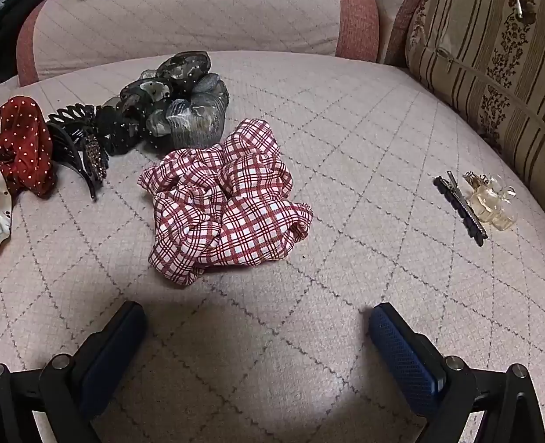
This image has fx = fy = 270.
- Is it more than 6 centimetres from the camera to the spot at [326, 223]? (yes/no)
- yes
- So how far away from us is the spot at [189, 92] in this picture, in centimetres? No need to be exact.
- 17 centimetres
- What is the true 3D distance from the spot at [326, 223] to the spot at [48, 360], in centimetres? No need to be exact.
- 16 centimetres
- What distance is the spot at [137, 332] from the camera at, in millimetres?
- 90 millimetres
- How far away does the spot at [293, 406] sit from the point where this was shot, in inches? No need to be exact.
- 3 inches
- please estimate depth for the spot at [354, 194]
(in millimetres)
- 163 millimetres
